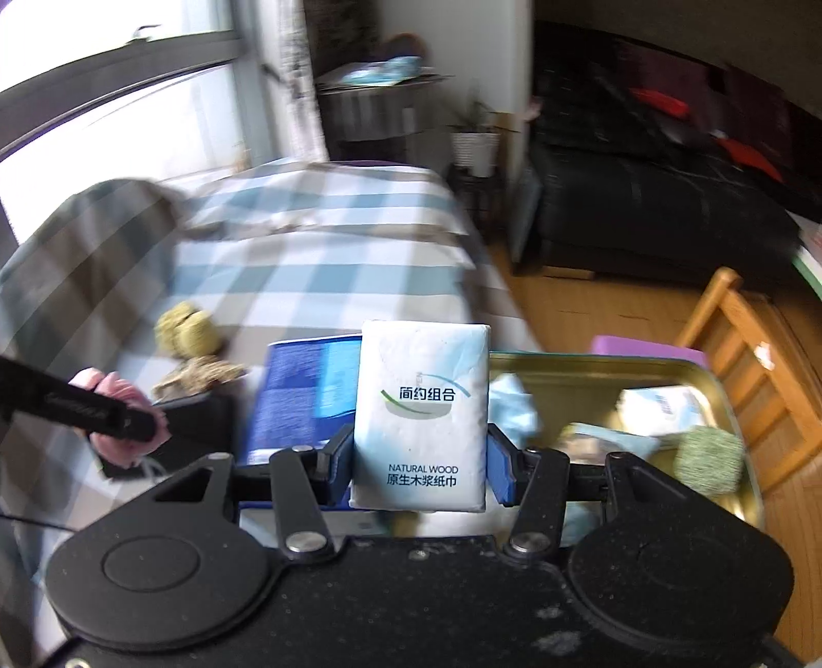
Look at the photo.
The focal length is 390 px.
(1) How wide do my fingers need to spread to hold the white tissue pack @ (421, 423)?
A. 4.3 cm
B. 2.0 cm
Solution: A. 4.3 cm
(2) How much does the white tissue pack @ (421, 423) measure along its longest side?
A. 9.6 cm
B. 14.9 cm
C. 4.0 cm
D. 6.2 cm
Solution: D. 6.2 cm
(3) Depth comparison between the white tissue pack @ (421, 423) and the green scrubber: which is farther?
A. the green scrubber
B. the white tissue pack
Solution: A. the green scrubber
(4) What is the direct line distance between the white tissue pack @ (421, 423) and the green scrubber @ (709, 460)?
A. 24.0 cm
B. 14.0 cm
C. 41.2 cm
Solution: A. 24.0 cm
